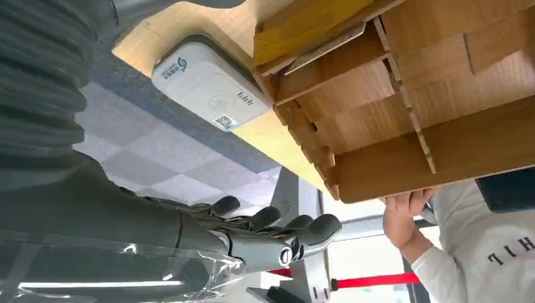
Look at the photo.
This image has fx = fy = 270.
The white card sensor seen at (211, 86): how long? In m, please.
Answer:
0.120
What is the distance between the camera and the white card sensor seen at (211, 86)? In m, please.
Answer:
0.294
